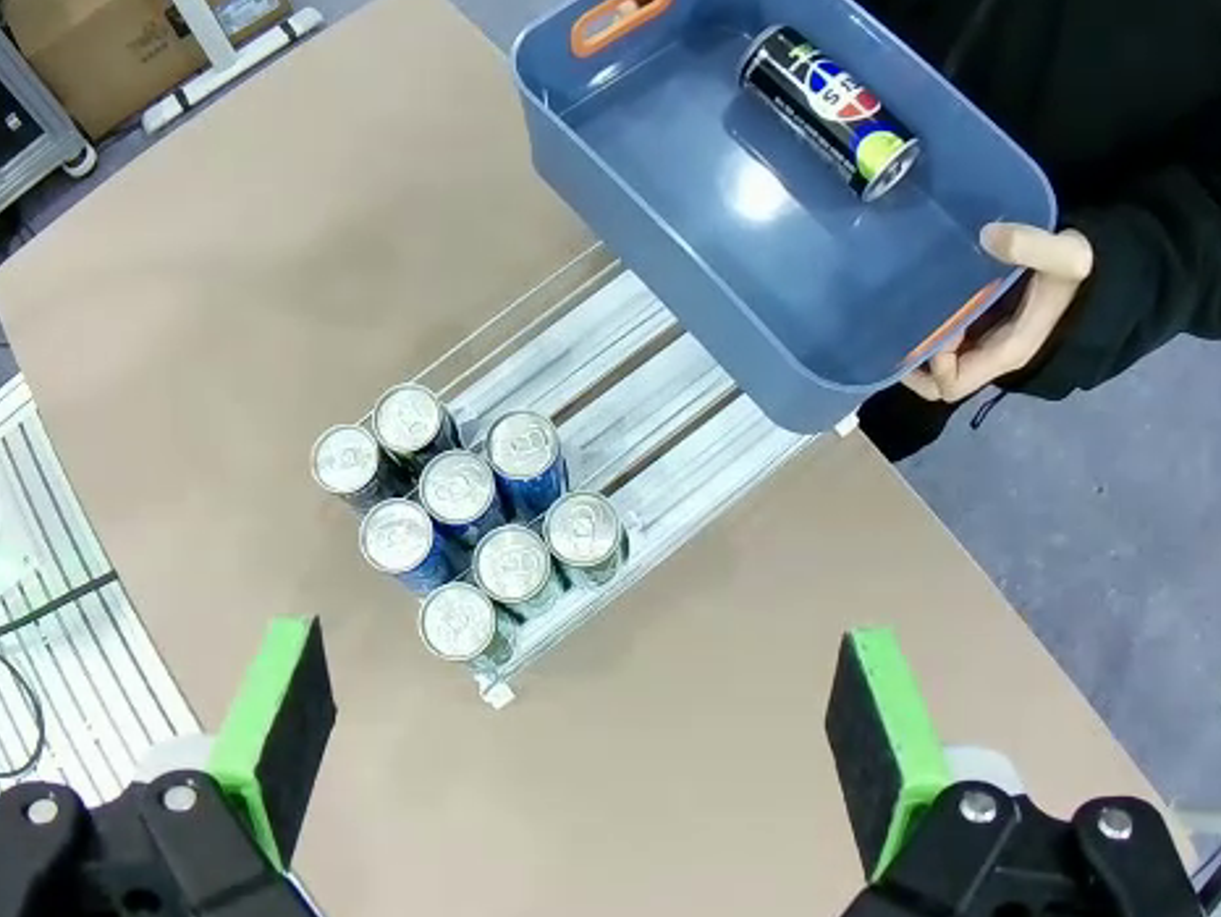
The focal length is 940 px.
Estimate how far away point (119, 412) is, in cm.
83.6
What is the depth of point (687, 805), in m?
0.681
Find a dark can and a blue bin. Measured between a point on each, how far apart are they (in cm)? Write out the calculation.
Dark can: pixel (457, 480), depth ≈ 63.8 cm
Blue bin: pixel (818, 294), depth ≈ 54.8 cm
Gap across the image ≈ 25.4 cm
Depth gap = 63.8 - 54.8 = 9.0 cm
Distance = sqrt(gap across the image^2 + depth gap^2) = sqrt(25.4^2 + 9.0^2) = 26.9 cm
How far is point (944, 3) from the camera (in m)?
0.572
